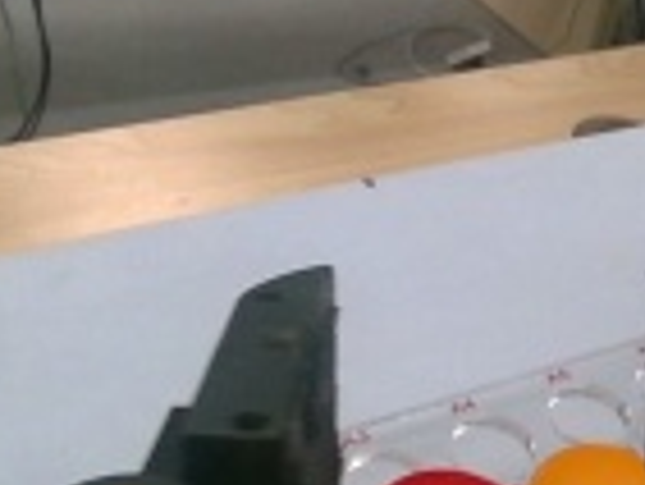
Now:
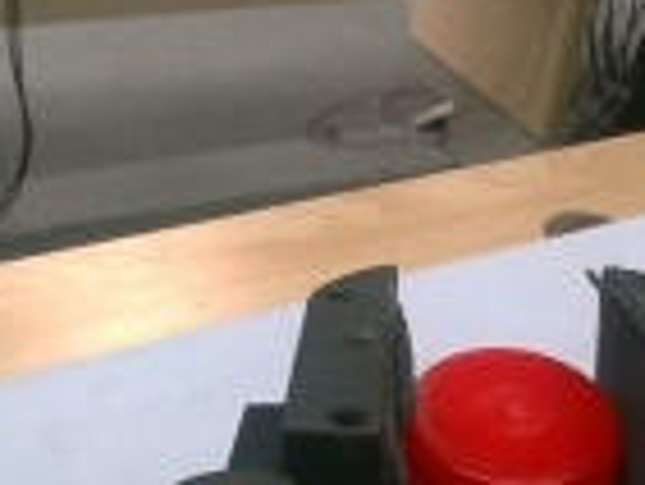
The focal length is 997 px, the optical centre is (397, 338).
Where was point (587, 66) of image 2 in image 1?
[631, 5]
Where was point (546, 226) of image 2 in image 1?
[575, 128]
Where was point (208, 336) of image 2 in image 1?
[182, 228]
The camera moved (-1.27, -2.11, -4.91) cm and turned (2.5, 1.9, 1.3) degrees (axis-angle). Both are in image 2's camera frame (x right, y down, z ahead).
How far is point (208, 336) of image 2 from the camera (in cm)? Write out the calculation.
Match in image 1: (182, 228)
Lens distortion: small
Corrected for the turn = (182, 228) rotated by (-2.5, -1.9, -1.3) degrees = (146, 276)
Parallax in x = 146 - 208 = -62 px
Pixels from centre = 146 - 397 = -251 px
Depth = (focal length * move right - pixels from centre * move ahead) / parallax = (997 * (-1.27) - (-251) * (-4.91)) / (-62) = (-1266.19 - 1232.41) / (-62) = -2498.6 / (-62) = 40.3 cm
